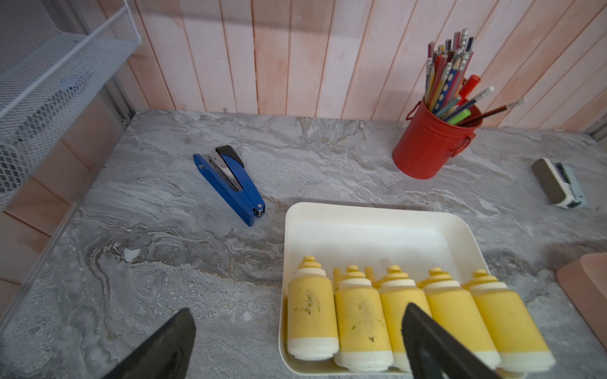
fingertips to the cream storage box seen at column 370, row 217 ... 10 inches
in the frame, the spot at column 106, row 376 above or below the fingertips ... below
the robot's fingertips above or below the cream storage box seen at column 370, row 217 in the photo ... below
